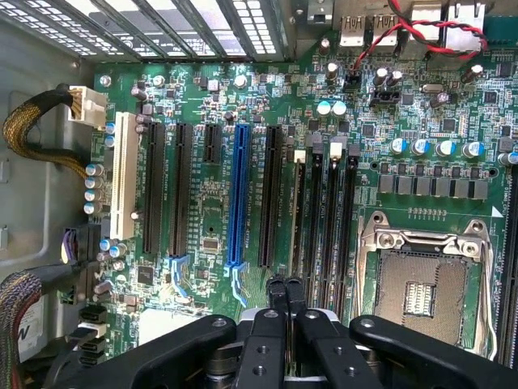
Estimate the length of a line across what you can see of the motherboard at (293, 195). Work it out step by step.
Actual size ≈ 27.0 cm
Edge pixels: (86, 195), (510, 196)
Size in pixels = √((510 - 86)² + (196 - 195)²) = 424 px
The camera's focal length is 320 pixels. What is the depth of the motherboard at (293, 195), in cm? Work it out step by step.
Distance from the camera = focal length · actual size / size in pixels = 320 · 27.0 / 424 = 20.4 cm
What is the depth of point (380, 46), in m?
0.180
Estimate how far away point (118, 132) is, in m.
0.211
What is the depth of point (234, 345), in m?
0.100
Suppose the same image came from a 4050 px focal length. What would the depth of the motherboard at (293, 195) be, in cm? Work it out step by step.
Distance from the camera = focal length · actual size / size in pixels = 4050 · 27.0 / 424 = 257.9 cm
